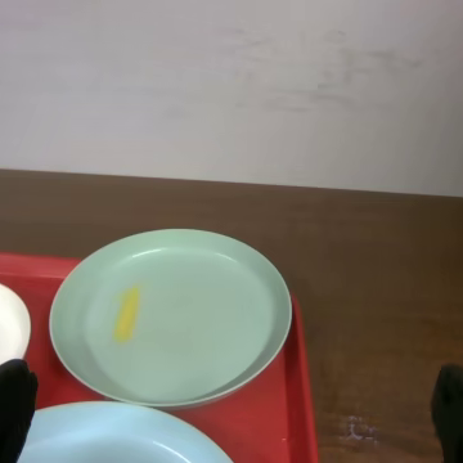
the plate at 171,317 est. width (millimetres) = 186
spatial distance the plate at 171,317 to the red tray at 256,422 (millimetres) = 114
